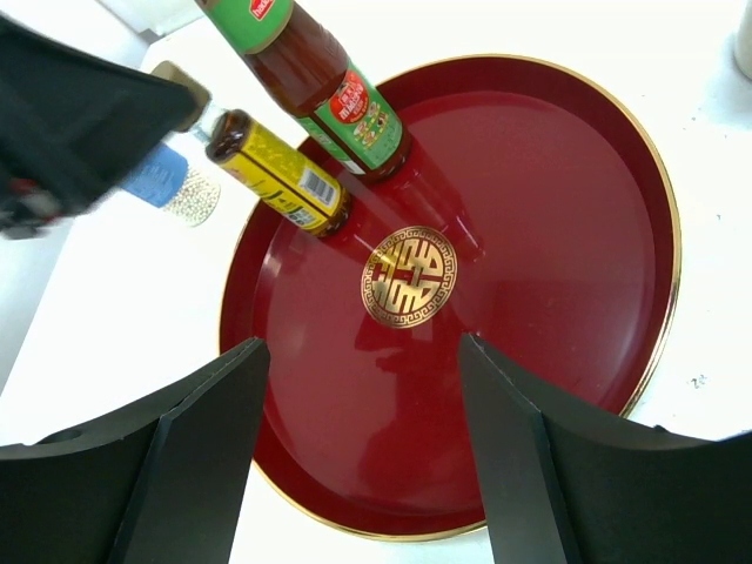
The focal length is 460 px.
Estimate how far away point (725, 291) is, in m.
0.207
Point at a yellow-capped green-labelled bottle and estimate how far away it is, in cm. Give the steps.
Pixel: (301, 65)
Edge pixels: (276, 102), (342, 47)
Apparent span = sqrt((342 - 276)^2 + (102 - 47)^2) = 86 px
Physical span: about 5.0 cm
Distance = focal length * physical span / apparent span = 460 * 5.0 / 86 = 26.7 cm
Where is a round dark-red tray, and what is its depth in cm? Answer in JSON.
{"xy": [542, 181], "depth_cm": 27.2}
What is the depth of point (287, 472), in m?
0.286
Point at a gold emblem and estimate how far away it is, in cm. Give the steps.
Pixel: (408, 279)
Edge pixels: (371, 315), (446, 240)
Apparent span = sqrt((446 - 371)^2 + (315 - 240)^2) = 106 px
Physical span: about 6.9 cm
Distance = focal length * physical span / apparent span = 460 * 6.9 / 106 = 29.9 cm
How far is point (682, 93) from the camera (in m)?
0.248
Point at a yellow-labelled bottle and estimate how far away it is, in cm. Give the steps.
Pixel: (286, 179)
Edge pixels: (261, 198), (296, 151)
Apparent span = sqrt((296 - 261)^2 + (198 - 151)^2) = 59 px
Physical span: about 3.8 cm
Distance = focal length * physical span / apparent span = 460 * 3.8 / 59 = 29.6 cm
